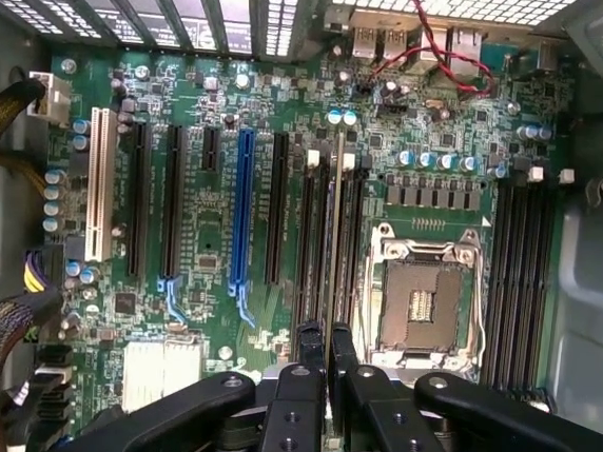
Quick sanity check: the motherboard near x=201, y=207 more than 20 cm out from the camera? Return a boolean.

true

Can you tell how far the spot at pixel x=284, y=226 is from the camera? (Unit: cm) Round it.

25 cm

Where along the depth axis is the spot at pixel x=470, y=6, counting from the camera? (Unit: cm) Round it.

20 cm

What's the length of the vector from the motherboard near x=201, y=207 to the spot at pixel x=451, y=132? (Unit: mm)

161 mm

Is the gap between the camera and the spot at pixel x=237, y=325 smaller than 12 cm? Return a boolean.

false

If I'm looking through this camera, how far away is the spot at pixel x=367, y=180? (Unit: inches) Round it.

10 in

